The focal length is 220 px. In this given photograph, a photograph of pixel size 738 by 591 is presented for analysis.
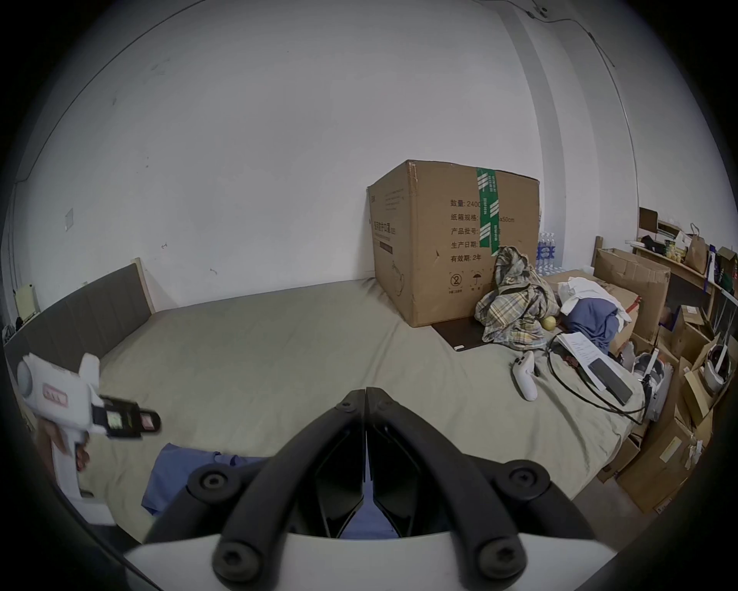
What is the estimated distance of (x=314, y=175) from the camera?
0.851m

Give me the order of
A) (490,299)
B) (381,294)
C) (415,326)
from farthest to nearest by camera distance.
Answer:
(381,294), (415,326), (490,299)

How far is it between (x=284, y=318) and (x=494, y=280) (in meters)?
0.724

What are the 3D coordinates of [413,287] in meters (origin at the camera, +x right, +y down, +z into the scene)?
(0.120, -0.025, 0.579)

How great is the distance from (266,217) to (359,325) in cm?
66.0

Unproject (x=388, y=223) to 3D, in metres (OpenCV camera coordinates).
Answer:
(0.064, -0.241, 0.700)

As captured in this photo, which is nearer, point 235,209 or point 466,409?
point 466,409

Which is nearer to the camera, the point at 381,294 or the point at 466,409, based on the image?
the point at 466,409

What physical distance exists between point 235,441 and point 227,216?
0.945 m

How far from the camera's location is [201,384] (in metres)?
0.443

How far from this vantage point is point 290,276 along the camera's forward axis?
39.59 inches

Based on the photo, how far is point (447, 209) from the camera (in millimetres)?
504

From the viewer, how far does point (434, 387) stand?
1.389ft

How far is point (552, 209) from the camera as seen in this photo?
3.434 feet

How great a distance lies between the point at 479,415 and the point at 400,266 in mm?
452

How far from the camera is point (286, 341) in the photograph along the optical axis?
642 millimetres

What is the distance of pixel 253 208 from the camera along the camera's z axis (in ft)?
2.823

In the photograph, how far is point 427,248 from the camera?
1.763 feet

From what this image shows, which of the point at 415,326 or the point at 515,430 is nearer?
the point at 515,430

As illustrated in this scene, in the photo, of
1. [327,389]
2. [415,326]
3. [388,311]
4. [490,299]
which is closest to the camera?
[327,389]

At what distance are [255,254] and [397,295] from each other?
69.6 cm

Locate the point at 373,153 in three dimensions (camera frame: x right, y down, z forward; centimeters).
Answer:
(2.0, -63.7, 84.7)

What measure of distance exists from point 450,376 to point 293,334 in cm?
48.7
